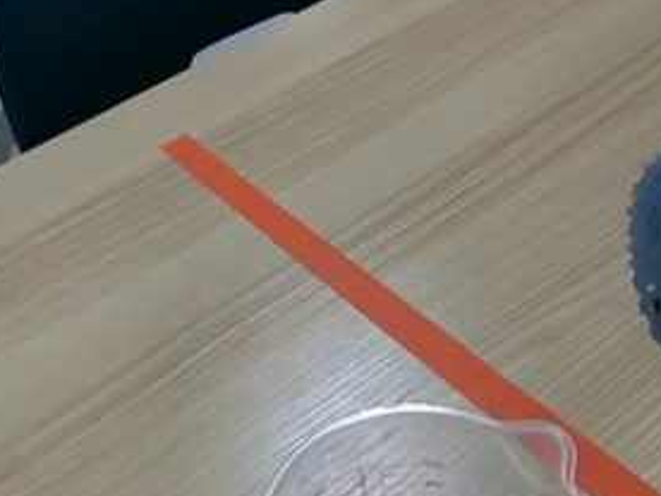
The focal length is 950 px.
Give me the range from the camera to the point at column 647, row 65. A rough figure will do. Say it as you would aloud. fifty-nine centimetres
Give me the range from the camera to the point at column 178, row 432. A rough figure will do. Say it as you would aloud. forty-two centimetres
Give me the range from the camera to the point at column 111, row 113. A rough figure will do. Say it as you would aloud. sixty-one centimetres
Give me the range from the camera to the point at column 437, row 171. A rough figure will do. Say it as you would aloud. fifty-four centimetres
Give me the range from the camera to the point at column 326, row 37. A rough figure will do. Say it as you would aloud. sixty-five centimetres
